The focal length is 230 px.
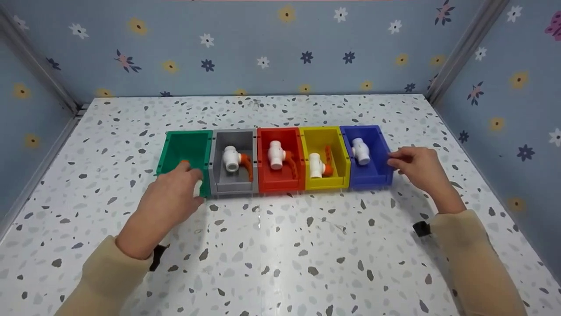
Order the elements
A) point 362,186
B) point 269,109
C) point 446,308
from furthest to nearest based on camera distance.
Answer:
point 269,109
point 362,186
point 446,308

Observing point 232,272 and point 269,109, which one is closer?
point 232,272

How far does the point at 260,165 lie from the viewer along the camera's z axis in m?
0.51

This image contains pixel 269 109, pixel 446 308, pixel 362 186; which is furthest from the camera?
pixel 269 109

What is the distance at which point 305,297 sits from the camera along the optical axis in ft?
1.39

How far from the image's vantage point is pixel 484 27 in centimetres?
64.2

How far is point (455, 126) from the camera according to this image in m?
0.78

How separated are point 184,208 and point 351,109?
1.944 feet

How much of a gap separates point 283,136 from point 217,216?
10.06 inches

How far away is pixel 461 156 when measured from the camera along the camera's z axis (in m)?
0.66

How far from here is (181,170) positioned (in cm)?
39.1

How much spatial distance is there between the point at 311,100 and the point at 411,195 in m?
0.42

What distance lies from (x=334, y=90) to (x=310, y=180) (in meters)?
0.40

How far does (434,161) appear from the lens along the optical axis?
18.31 inches

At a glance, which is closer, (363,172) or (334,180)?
(334,180)

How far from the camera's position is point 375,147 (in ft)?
2.00

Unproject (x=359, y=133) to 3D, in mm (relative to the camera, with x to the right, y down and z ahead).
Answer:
(198, -75, 631)

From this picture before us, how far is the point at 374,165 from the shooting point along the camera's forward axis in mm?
610

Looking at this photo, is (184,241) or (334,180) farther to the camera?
(334,180)

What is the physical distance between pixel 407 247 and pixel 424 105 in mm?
521

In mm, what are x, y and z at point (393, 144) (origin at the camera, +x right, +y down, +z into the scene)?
(312, -49, 673)

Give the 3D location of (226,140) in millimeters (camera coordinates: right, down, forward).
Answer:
(-155, -52, 596)

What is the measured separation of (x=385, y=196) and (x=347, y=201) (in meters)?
0.10
